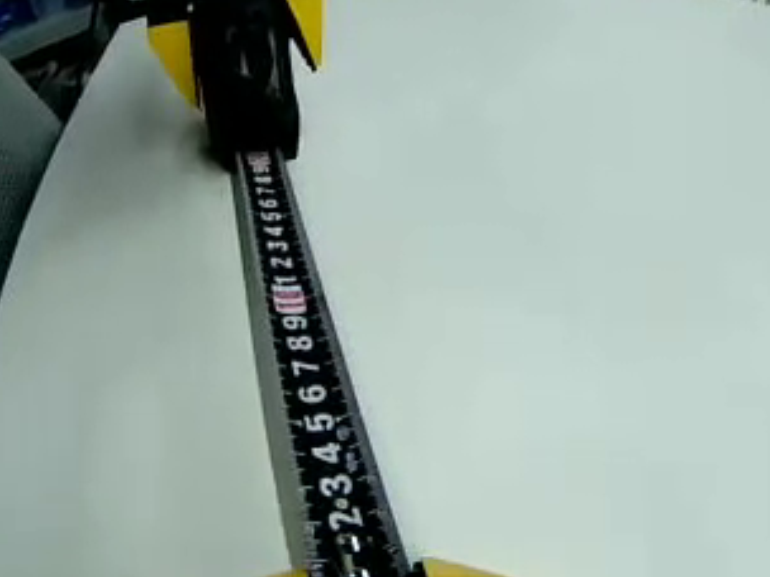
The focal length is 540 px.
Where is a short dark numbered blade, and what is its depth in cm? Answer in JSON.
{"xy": [358, 565], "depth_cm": 11.4}
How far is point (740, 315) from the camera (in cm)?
18.3
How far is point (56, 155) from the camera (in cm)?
29.1
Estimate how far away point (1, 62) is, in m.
0.28
